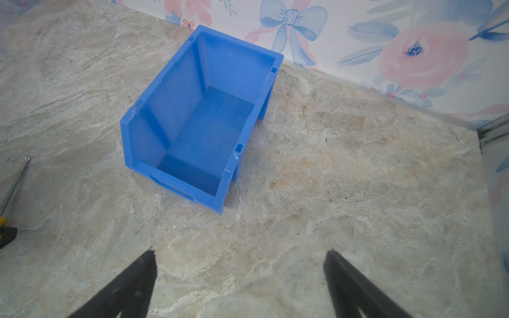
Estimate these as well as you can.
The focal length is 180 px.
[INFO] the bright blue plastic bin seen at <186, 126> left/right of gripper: Left.
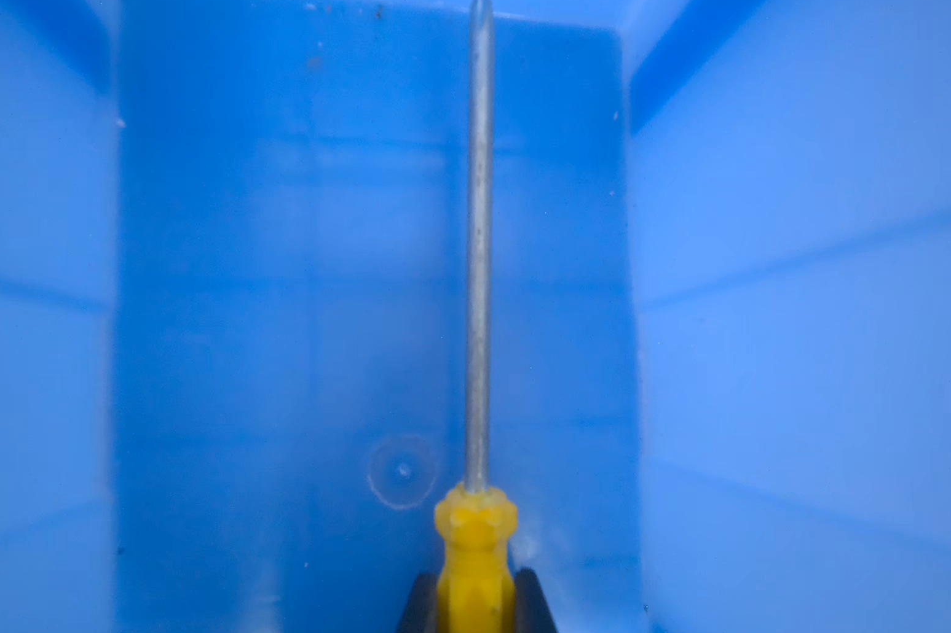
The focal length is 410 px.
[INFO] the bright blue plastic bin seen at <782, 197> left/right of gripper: Right.
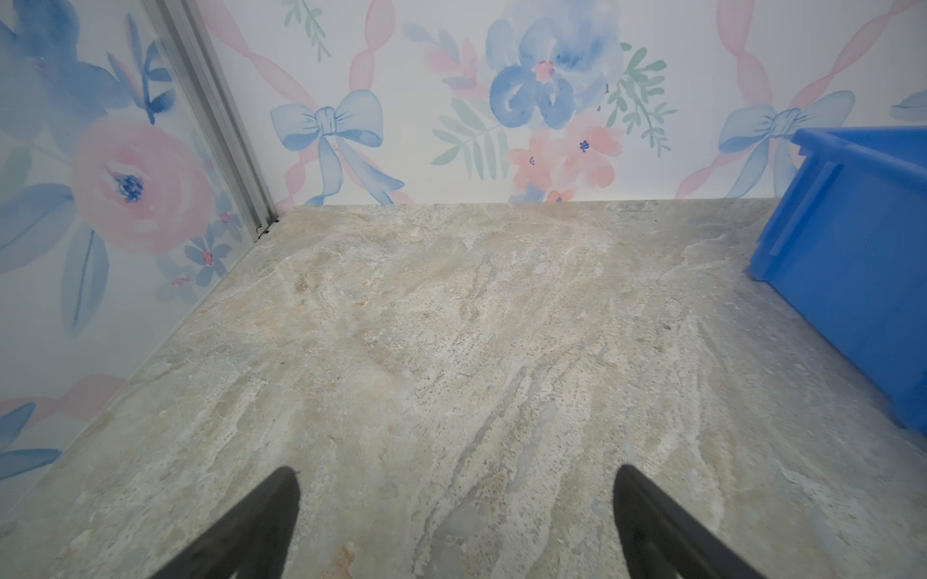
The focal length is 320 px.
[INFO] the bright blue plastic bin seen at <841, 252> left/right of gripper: Right.
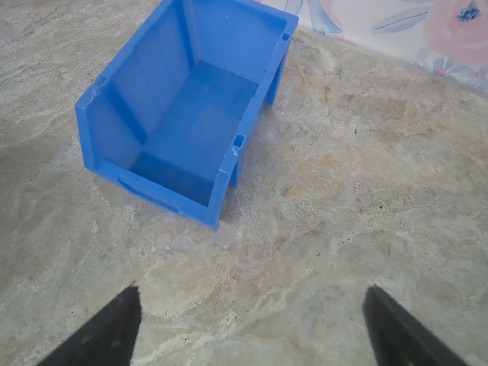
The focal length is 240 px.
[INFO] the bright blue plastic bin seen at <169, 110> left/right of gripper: Left.
